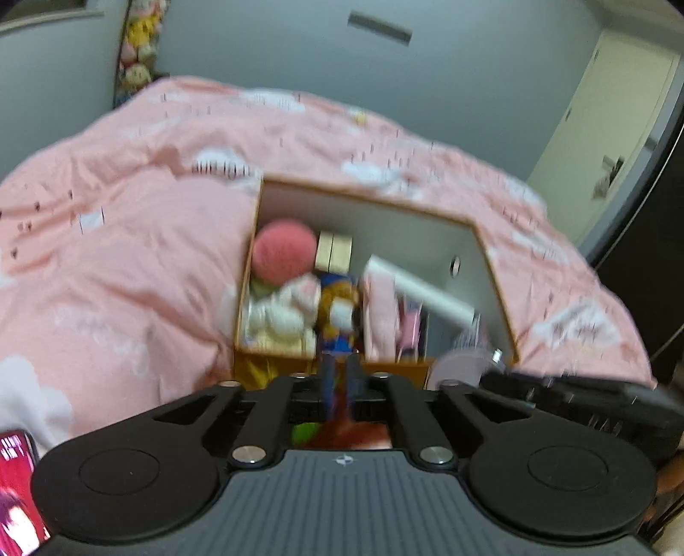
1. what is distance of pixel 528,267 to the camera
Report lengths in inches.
26.2 inches
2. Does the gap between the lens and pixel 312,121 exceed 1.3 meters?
no
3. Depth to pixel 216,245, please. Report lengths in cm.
33.0 centimeters
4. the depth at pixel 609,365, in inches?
14.4 inches
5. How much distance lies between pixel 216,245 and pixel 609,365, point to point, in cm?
58.5 centimeters
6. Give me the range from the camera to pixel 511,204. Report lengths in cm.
95.2 centimeters
